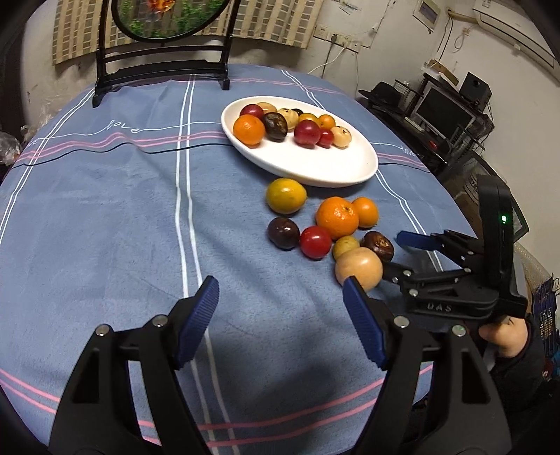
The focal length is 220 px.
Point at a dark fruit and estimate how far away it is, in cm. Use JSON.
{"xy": [282, 231], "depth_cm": 19.2}
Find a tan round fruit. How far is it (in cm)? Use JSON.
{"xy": [360, 263], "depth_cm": 17.3}
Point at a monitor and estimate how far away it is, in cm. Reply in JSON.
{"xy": [436, 109], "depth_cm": 105.9}
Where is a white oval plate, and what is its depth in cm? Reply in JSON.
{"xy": [327, 168], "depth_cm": 30.6}
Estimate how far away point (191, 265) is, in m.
0.17
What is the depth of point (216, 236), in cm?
19.1
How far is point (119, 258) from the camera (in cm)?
15.1
